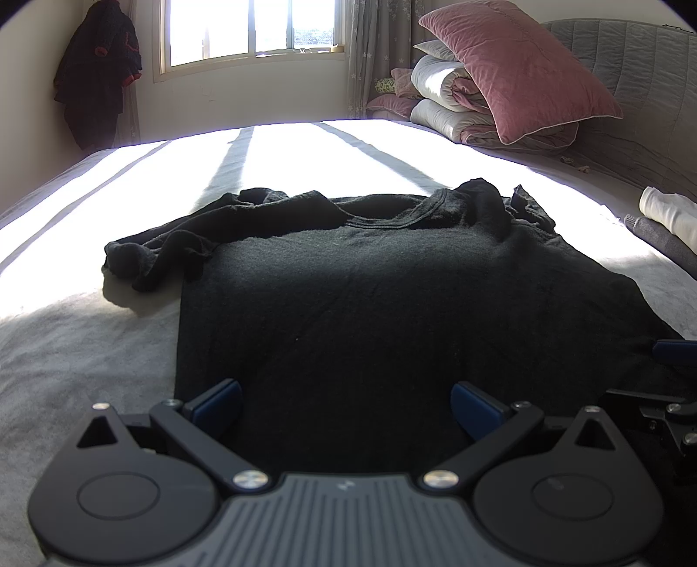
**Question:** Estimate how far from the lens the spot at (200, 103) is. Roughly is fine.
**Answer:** ~1827 millimeters

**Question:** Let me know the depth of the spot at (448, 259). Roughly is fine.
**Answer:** ~240 millimeters

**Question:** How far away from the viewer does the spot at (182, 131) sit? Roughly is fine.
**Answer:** ~1895 millimeters

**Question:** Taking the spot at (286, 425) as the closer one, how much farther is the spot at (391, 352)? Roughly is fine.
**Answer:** ~34 millimeters

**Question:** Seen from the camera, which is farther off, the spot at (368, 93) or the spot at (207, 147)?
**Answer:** the spot at (368, 93)

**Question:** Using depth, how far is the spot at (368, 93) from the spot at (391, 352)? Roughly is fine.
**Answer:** ~2278 millimeters

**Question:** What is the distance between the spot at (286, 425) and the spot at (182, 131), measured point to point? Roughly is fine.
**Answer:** ~2498 millimeters

